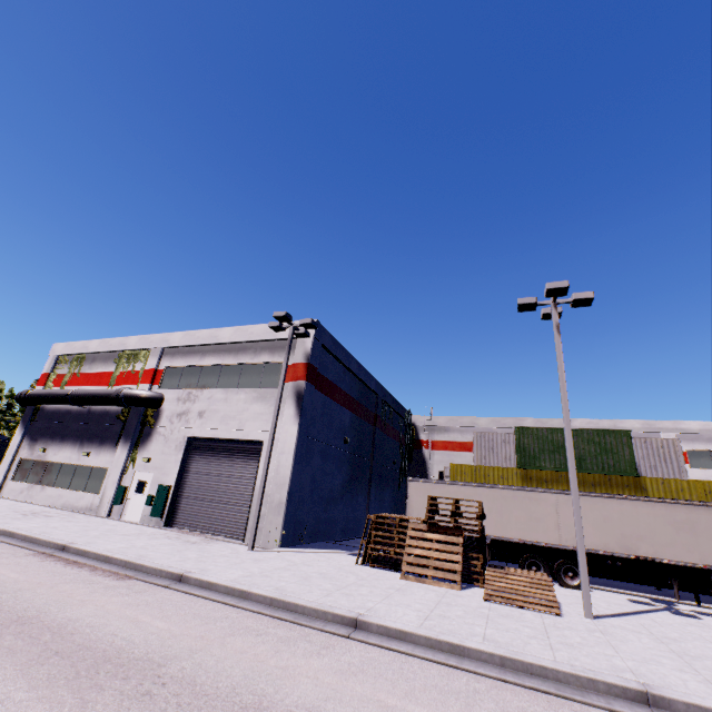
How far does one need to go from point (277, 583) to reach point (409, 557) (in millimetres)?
4833

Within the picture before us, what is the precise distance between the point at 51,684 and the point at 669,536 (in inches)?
843

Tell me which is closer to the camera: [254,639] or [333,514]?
[254,639]

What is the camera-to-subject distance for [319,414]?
19422 mm

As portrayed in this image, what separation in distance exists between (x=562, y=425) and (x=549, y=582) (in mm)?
24897

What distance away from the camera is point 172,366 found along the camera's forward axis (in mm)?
22188

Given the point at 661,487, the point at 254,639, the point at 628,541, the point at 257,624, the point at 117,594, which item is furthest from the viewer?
the point at 661,487

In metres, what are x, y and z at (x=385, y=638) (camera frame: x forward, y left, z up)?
(7.20, -0.60, -5.70)

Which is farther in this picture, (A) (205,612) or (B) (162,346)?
(B) (162,346)

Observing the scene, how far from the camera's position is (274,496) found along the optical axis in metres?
16.1

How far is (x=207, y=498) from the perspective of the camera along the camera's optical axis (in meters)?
17.9

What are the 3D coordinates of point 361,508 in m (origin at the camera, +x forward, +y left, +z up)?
(24.27, -0.34, -10.43)

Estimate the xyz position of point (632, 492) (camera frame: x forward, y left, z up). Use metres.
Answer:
(20.50, -15.92, -7.85)

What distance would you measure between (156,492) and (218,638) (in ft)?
47.9

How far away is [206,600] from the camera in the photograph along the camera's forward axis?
8.47m

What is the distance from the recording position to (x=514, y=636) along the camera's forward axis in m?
7.50

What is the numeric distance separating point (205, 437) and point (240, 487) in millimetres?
3546

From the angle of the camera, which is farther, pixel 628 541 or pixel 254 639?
pixel 628 541

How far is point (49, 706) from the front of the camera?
4.18 meters

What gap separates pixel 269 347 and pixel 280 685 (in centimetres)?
1598

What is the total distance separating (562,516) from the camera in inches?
688

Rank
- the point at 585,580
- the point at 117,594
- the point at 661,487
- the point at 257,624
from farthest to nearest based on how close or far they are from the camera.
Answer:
the point at 661,487
the point at 585,580
the point at 117,594
the point at 257,624

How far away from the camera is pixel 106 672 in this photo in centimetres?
501
